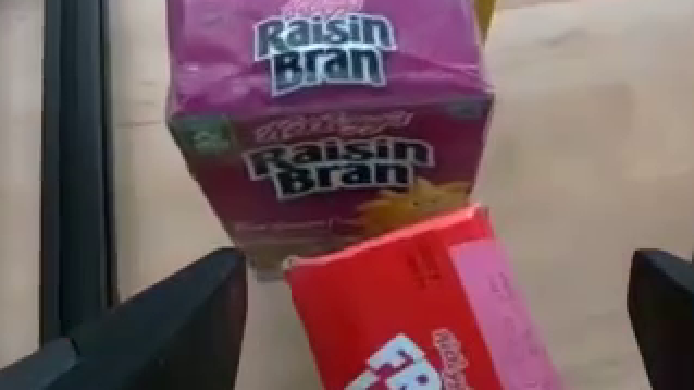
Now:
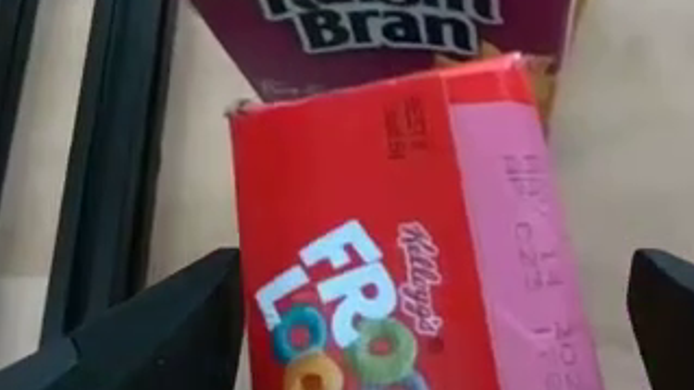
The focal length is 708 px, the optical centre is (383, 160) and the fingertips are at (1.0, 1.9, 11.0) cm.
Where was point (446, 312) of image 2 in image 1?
[475, 384]
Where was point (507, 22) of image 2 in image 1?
[438, 164]
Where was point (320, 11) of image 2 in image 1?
[295, 170]
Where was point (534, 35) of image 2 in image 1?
[458, 171]
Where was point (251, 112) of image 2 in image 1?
[302, 267]
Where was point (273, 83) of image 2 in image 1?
[245, 223]
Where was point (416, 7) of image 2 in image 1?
[370, 160]
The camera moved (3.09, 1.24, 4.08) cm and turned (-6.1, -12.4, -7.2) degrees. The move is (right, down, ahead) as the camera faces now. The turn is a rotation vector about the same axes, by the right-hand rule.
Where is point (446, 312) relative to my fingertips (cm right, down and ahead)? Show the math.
Match in image 1: (475, 384)
Lens distortion: small
With the camera's turn undone = (475, 384) rotated by (6.1, 12.4, 7.2) degrees = (607, 332)
Parallax in x = 607 - 446 = 161 px
Pixels from centre = 607 - 383 = 224 px
Depth = (focal length · move right - pixels from centre · move ahead) / parallax = (708 · 3.09 - 224 · 4.08) / 161 = (2187.72 - 913.92) / 161 = 1273.8 / 161 = 7.9 cm
Right of the camera = (x - centre x) · depth / focal length = (446 - 383) · 7.9 / 708 = 0.7 cm
Down from the camera = (y - centre y) · depth / focal length = (312 - 160) · 7.9 / 708 = 1.7 cm
Offset = (right, down, depth) - fingertips = (0.7, 1.7, 7.9) - (1.0, 1.9, 11.0) = (-0.3, -0.2, -3.1) cm
Between the fingers? maybe
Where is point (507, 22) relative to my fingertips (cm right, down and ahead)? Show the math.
Match in image 1: (438, 164)
Lens distortion: small
With the camera's turn undone = (438, 164) rotated by (6.1, 12.4, 7.2) degrees = (602, 104)
Parallax in x = 602 - 507 = 95 px
Pixels from centre = 602 - 383 = 219 px
Depth = (focal length · move right - pixels from centre · move ahead) / parallax = (708 · 3.09 - 219 · 4.08) / 95 = (2187.72 - 893.52) / 95 = 1294.2 / 95 = 13.6 cm
Right of the camera = (x - centre x) · depth / focal length = (507 - 383) · 13.6 / 708 = 2.4 cm
Down from the camera = (y - centre y) · depth / focal length = (22 - 160) · 13.6 / 708 = -2.7 cm
Offset = (right, down, depth) - fingertips = (2.4, -2.7, 13.6) - (1.0, 1.9, 11.0) = (1.4, -4.6, 2.6) cm
Between the fingers? no
